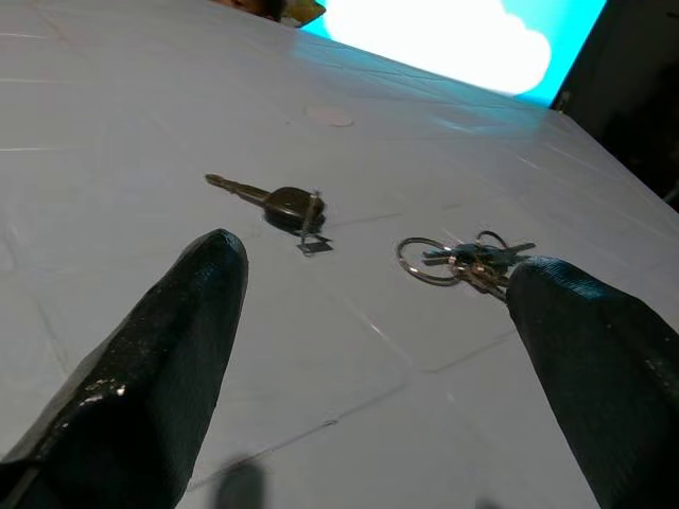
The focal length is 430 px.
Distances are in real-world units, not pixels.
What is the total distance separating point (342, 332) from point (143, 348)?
0.14m

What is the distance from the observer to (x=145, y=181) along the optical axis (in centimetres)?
24.1

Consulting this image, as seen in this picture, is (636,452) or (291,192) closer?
(636,452)

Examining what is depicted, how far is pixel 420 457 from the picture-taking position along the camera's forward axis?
0.15 meters

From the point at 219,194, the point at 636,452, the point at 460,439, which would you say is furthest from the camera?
the point at 219,194

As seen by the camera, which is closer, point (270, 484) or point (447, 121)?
point (270, 484)

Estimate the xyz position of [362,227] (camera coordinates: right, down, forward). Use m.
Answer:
(0.014, -0.015, 0.261)

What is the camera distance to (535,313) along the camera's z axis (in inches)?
3.59

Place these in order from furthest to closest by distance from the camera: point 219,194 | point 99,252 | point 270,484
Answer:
point 219,194 > point 99,252 > point 270,484

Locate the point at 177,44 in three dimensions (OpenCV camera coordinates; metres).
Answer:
(-0.175, -0.225, 0.463)

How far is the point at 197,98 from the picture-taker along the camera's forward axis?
1.169ft

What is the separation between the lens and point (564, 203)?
1.296 feet

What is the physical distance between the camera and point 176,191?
0.790 feet

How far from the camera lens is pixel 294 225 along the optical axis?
9.55 inches

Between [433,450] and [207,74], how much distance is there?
1.258 feet

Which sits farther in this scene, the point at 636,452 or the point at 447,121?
the point at 447,121

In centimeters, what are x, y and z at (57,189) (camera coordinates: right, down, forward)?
(-14.2, -3.2, 21.6)

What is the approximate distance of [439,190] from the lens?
13.24 inches

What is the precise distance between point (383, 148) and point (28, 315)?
0.949 ft

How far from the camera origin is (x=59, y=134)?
256 mm

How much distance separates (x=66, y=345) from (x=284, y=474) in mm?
89

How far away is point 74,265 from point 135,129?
0.14 m

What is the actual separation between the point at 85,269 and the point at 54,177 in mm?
75
